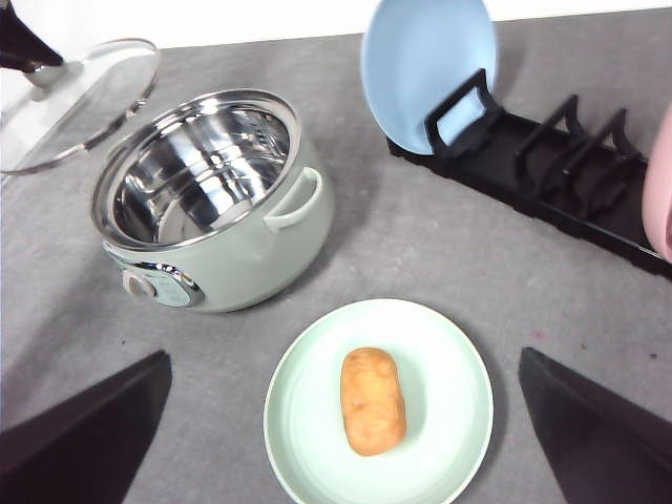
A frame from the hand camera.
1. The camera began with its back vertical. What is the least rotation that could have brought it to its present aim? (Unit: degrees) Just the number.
49
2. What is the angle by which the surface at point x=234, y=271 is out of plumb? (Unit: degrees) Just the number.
4
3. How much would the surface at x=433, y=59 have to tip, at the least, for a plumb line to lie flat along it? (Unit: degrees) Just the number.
22
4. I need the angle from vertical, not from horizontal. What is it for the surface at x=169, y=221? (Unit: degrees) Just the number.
32
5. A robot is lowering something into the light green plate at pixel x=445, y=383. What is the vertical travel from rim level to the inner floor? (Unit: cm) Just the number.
1.9
